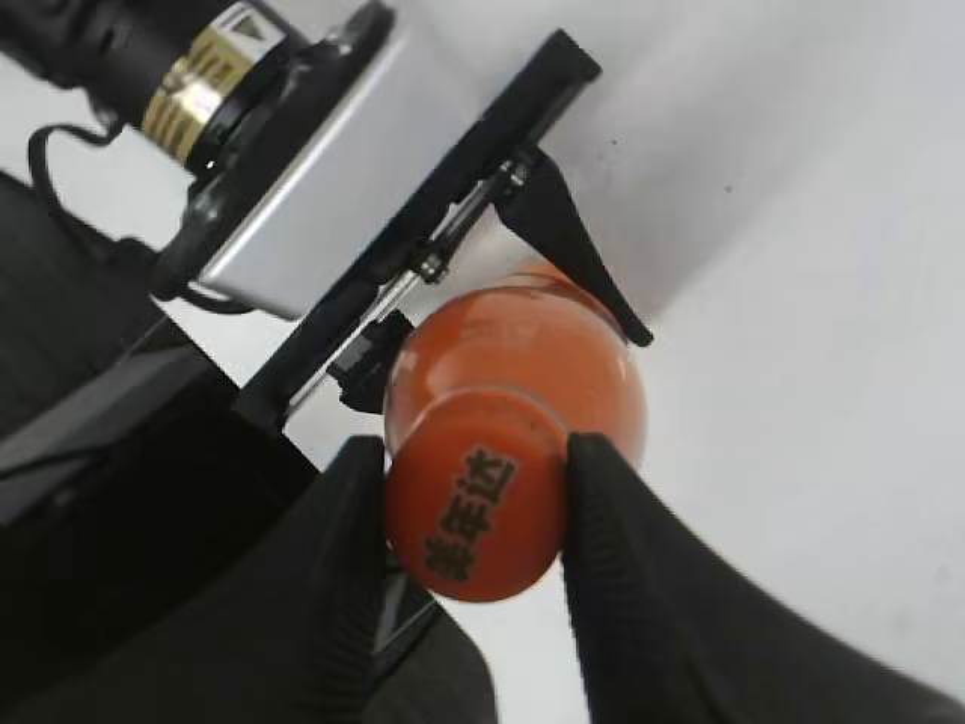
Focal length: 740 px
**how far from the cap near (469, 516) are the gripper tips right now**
0.9 cm

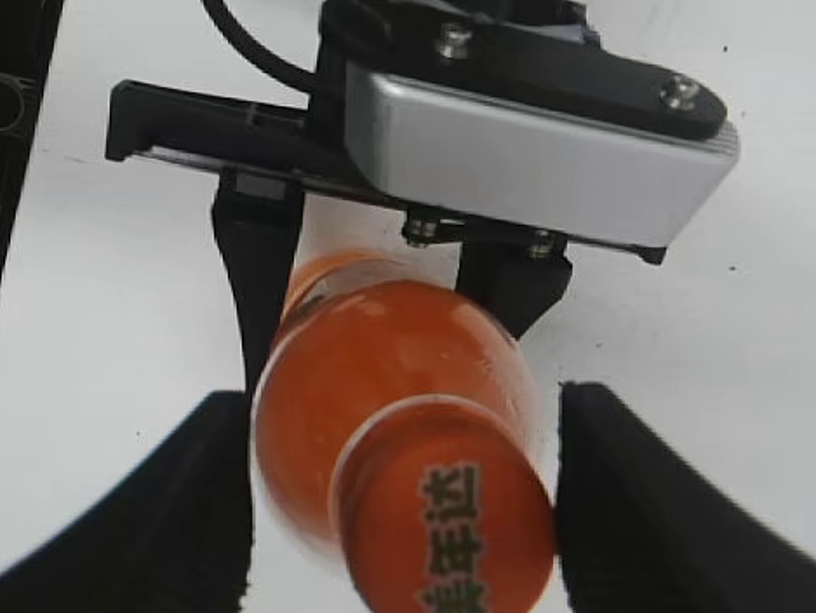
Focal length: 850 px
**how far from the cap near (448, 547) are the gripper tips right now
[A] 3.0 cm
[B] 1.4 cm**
[B]

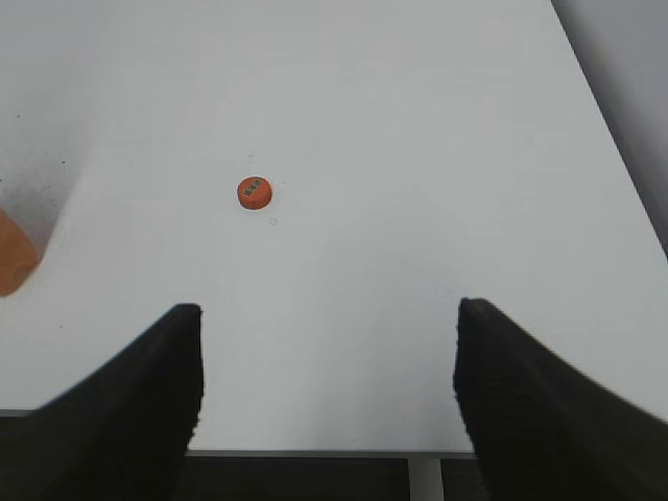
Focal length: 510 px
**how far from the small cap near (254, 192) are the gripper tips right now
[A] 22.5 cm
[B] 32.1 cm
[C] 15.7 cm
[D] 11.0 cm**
[B]

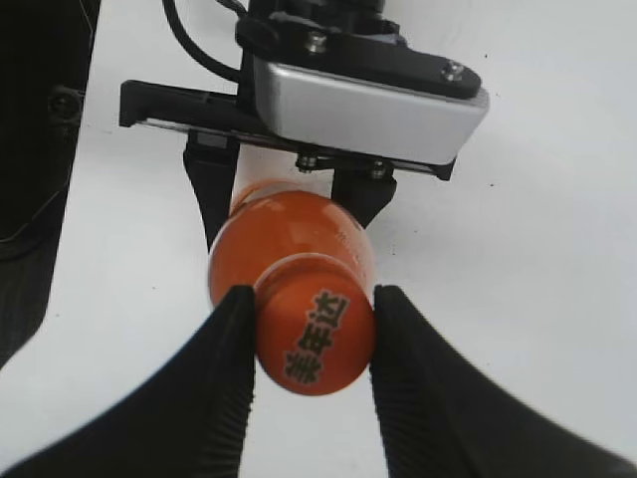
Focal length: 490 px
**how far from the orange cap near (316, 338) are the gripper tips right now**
1.1 cm

